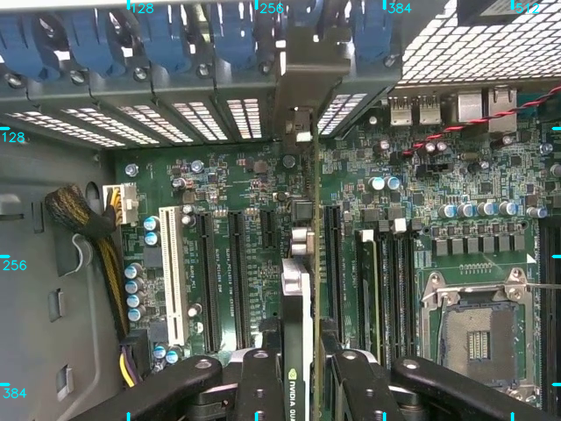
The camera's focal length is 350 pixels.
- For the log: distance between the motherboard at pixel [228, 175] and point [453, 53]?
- 14.0 cm
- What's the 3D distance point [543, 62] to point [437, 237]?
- 11.1 cm
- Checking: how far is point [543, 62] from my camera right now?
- 16.4 cm
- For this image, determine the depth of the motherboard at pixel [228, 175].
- 22.4 cm
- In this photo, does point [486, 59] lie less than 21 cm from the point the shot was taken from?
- yes
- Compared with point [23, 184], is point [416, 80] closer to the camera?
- no
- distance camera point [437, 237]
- 22.8 cm
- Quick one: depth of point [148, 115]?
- 14.2 cm
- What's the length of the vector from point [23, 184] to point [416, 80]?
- 19.3 cm
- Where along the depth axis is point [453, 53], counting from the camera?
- 14.8 cm
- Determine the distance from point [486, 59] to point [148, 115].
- 15.2 cm
